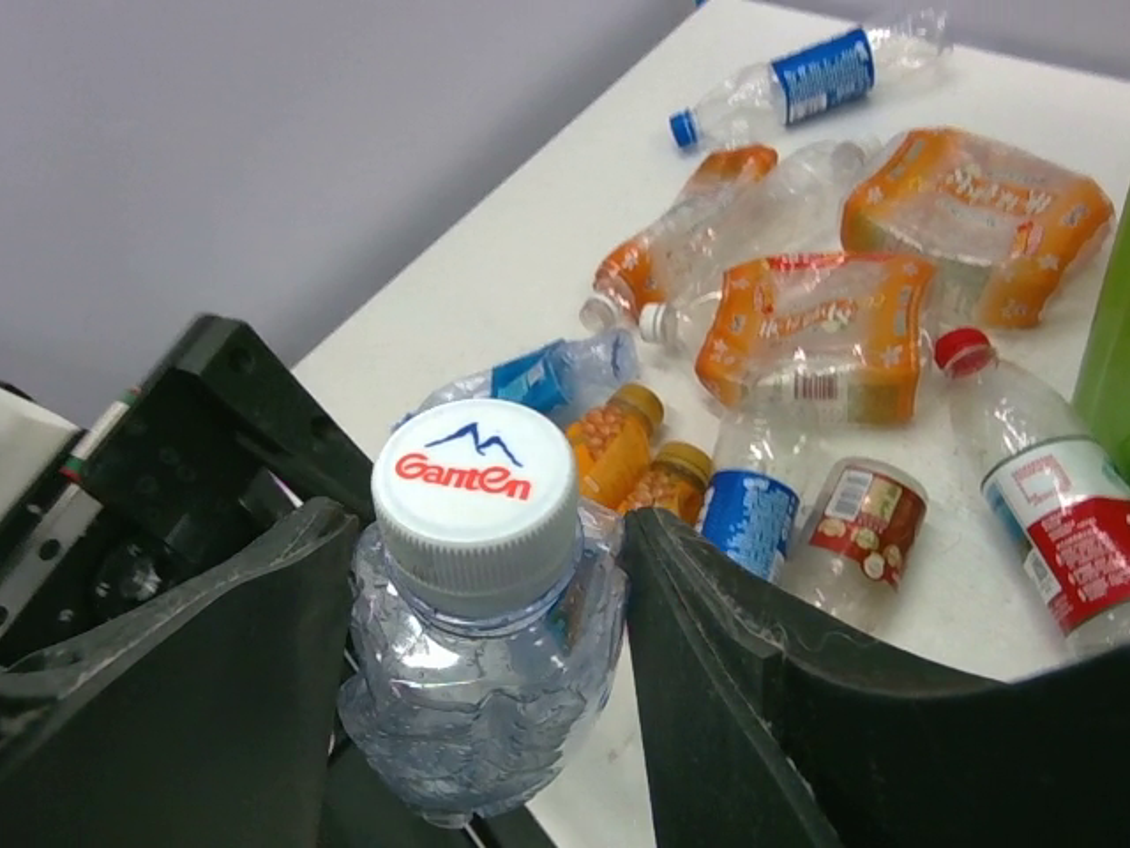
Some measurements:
<question>Keeping the white cap at (474,469) visible while masking the blue cap at (682,122), from which side of the image should a card slide in: right or left?
[a] right
[b] left</question>
<answer>a</answer>
<question>If the blue cap at (682,122) is going to bump into the white cap at (474,469) by moving sideways, it has to move which way in the picture, left or right?
[a] left
[b] right</question>
<answer>a</answer>
<question>When rendering a z-buffer whose values increase with distance from the camera, which has the larger value, the blue cap at (682,122) or the white cap at (474,469)?
[a] the white cap
[b] the blue cap</question>
<answer>b</answer>
<question>If a depth cutoff kept only the closer of the blue cap at (682,122) and the white cap at (474,469), would the blue cap at (682,122) be cut out?
[a] no
[b] yes</question>
<answer>b</answer>
<question>When handing tools across in bottom-to-top image order, which of the white cap at (474,469) or the blue cap at (682,122) passes over first?
[a] the white cap
[b] the blue cap</question>
<answer>a</answer>
